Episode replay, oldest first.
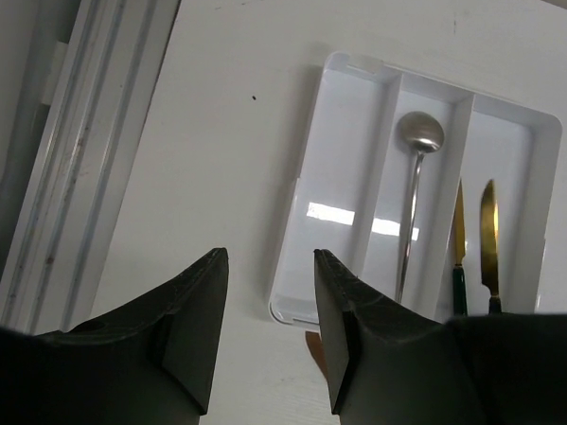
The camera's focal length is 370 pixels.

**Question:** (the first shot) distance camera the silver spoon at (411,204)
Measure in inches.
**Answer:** approx. 15.5 in

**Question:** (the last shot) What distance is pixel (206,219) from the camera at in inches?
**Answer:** approx. 14.6 in

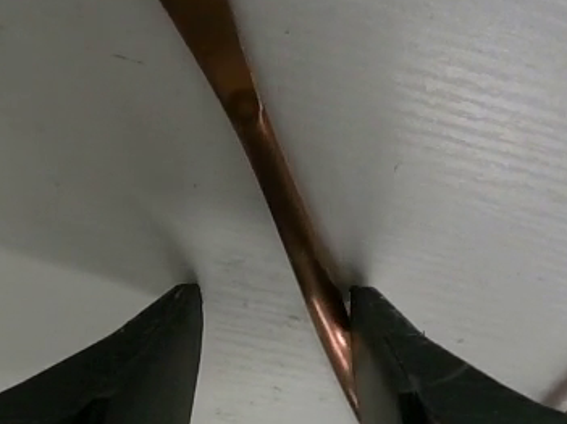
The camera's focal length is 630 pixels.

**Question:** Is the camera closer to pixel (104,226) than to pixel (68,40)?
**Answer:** no

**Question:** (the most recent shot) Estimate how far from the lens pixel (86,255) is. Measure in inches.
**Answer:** approx. 5.6 in

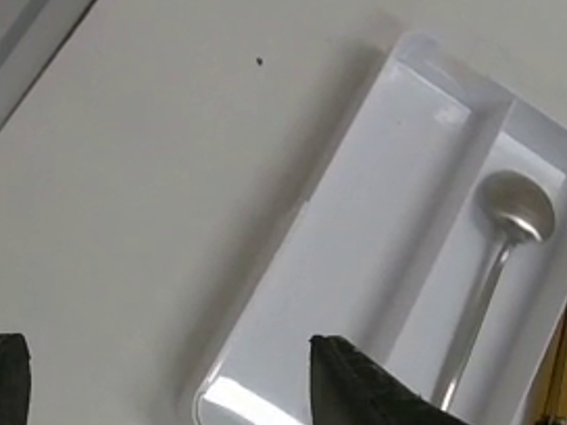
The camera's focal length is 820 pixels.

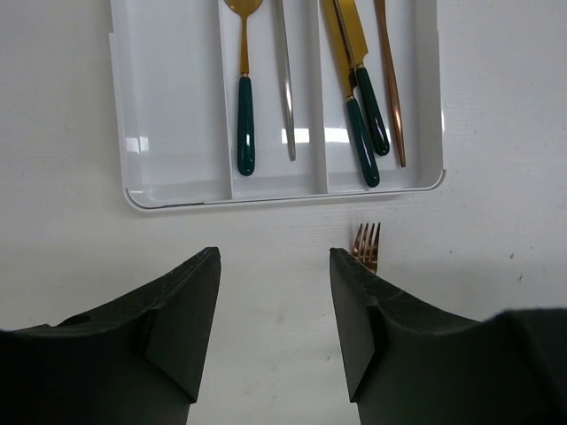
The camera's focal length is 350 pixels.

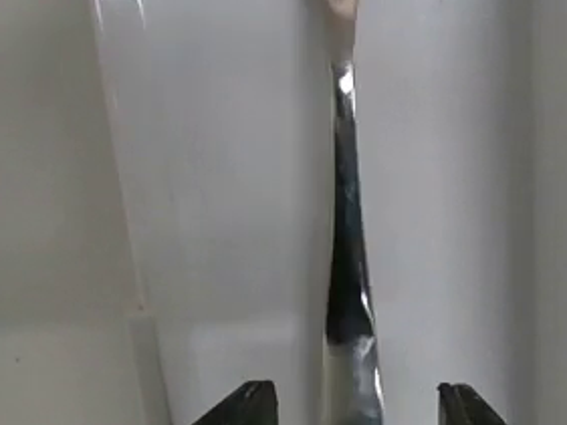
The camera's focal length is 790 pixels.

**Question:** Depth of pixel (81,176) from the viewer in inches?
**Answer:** approx. 6.9 in

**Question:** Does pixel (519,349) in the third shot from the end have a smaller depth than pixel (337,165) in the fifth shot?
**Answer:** no

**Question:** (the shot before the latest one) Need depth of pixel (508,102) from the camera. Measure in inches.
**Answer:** approx. 13.7 in

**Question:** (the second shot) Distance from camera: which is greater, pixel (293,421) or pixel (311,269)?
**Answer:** pixel (293,421)

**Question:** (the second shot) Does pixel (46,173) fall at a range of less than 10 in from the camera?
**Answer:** yes

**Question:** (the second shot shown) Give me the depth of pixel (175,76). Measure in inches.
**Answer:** approx. 4.5 in

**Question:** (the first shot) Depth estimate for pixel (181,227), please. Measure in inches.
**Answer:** approx. 14.4 in

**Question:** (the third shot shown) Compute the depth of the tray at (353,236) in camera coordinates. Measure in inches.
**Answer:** approx. 19.0 in

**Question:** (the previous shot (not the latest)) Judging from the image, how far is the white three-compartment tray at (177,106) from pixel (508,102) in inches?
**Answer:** approx. 12.8 in

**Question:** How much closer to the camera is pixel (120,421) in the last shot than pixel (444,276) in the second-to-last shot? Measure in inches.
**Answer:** 6.6 in

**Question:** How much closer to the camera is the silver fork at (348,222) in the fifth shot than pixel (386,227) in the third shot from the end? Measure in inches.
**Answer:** 12.7 in

